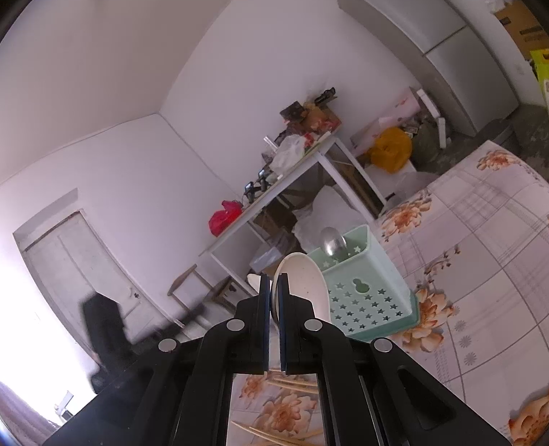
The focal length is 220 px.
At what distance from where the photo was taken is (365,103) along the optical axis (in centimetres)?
169.7

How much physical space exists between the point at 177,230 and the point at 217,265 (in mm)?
543

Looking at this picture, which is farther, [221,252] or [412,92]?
[221,252]

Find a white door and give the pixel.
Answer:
(75, 268)

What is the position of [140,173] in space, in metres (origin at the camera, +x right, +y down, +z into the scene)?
(-1.504, -0.561, 2.121)

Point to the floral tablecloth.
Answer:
(487, 278)

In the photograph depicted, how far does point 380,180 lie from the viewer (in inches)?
60.95

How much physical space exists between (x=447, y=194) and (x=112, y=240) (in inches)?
90.59

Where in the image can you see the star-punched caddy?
(365, 297)

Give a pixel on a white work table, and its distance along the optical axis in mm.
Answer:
(271,191), 1104 mm

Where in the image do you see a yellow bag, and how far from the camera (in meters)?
[390,148], 1.389 meters

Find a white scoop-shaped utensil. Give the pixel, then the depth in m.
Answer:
[303, 278], 0.138 m

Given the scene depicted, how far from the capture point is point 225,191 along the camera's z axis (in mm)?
2799

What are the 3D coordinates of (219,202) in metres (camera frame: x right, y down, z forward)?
(-0.672, -0.254, 2.647)

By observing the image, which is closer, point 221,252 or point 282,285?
point 282,285

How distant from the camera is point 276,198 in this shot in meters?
2.374

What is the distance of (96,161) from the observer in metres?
1.798

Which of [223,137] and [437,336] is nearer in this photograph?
[437,336]

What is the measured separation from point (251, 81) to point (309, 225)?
1.624m

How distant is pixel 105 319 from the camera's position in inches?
7.34

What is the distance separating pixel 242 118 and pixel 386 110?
58.12 inches

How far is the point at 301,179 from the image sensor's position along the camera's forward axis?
228.7 cm

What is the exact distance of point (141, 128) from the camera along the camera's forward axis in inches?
92.75
